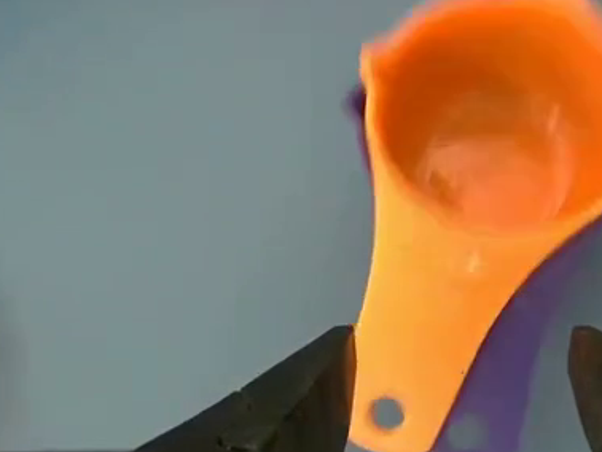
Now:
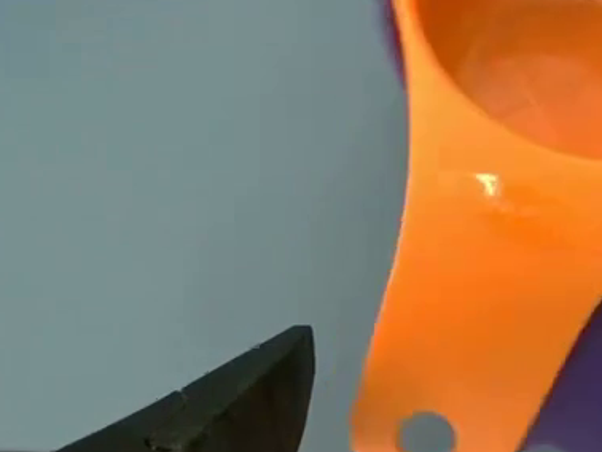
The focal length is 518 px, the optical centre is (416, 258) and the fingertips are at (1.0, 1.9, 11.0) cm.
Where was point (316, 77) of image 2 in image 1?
[307, 146]
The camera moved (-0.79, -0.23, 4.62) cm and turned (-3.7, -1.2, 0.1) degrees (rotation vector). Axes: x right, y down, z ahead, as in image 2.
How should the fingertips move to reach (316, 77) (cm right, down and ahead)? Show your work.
In image 1: (307, 146)
Lens distortion: small
Without the rotation = (307, 146) rotated by (3.7, 1.2, -0.1) degrees = (316, 111)
Parallax in y = 111 - 77 = 34 px
Pixels from centre = 111 - 258 = -147 px
Depth = (focal length * move down - pixels from centre * move ahead) / parallax = (518 * (-0.23) - (-147) * 4.62) / 34 = (-119.14 - (-679.14)) / 34 = 560 / 34 = 16.5 cm
Right of the camera = (x - centre x) * depth / focal length = (316 - 416) * 16.5 / 518 = -3.2 cm
Down from the camera = (y - centre y) * depth / focal length = (77 - 258) * 16.5 / 518 = -5.8 cm
Offset = (right, down, depth) - fingertips = (-3.2, -5.8, 16.5) - (1.0, 1.9, 11.0) = (-4.2, -7.7, 5.5) cm
Between the fingers? no
